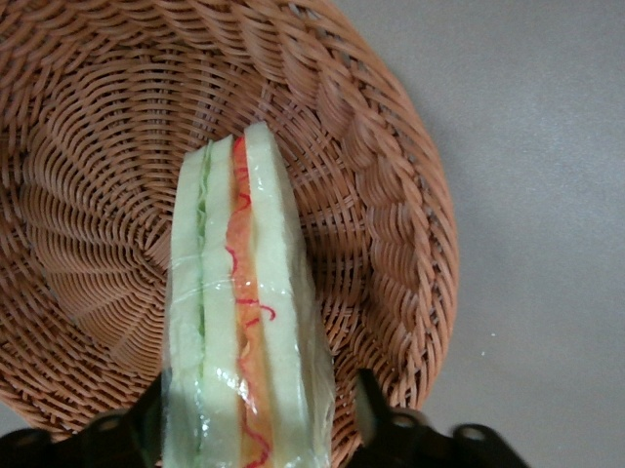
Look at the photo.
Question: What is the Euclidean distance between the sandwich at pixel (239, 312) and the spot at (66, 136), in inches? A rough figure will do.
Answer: 6

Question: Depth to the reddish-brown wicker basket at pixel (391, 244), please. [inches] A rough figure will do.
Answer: 7

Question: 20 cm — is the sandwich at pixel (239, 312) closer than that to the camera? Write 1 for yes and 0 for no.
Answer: 1

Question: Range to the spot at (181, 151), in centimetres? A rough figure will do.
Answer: 20

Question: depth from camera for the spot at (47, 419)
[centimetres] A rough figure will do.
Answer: 23

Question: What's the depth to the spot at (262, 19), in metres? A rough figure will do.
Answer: 0.14

